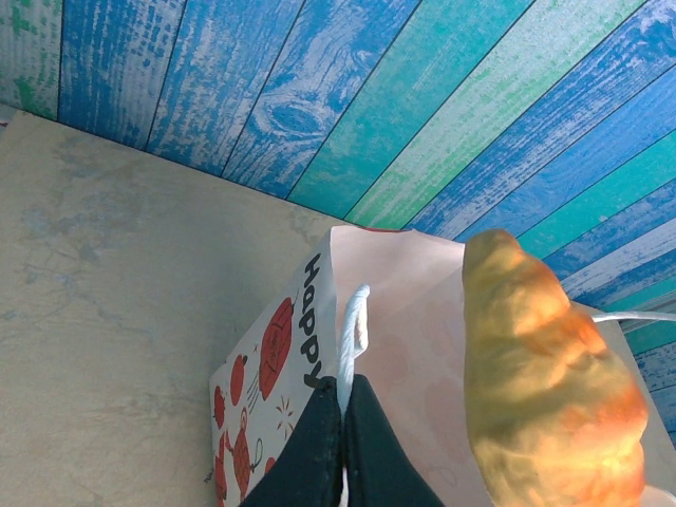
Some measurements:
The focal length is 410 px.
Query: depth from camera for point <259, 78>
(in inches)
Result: 17.3
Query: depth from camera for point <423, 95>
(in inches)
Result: 18.4
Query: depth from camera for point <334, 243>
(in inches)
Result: 8.2
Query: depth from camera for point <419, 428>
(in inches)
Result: 11.9
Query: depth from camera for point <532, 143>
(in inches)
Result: 20.9
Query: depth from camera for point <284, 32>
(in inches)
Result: 15.8
